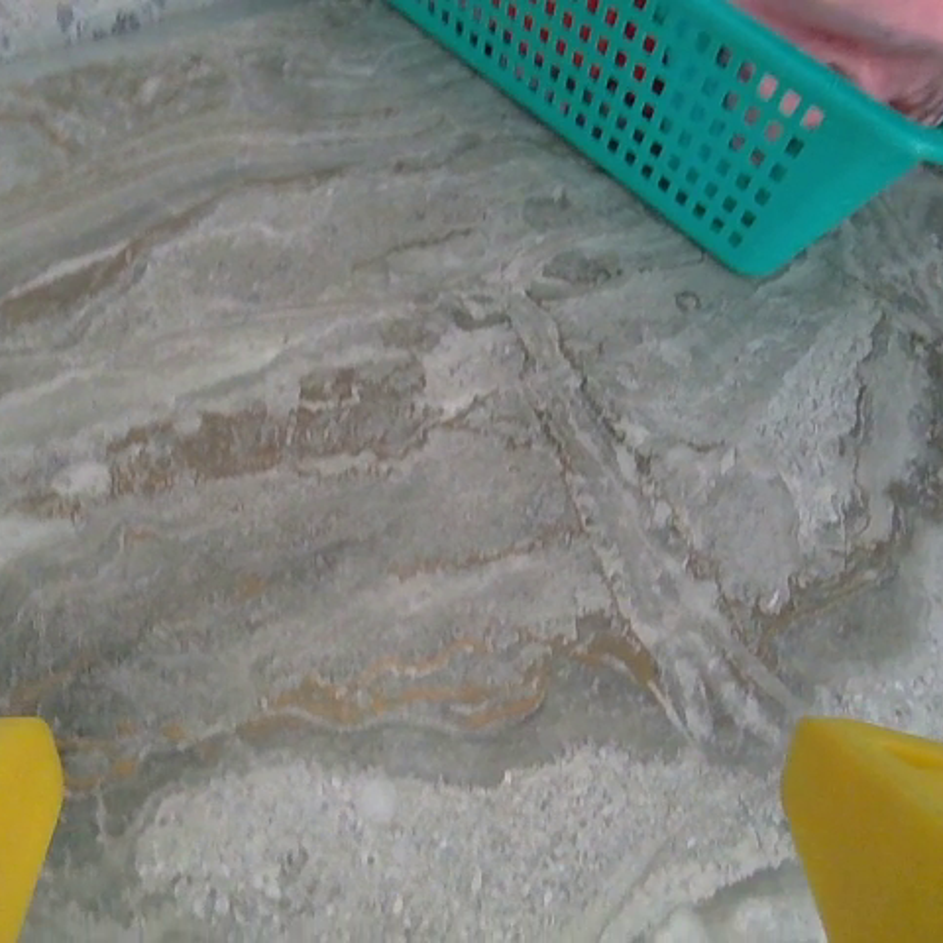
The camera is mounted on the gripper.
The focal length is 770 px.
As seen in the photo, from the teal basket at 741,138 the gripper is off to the left.
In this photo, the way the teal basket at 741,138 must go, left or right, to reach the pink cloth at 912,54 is right.
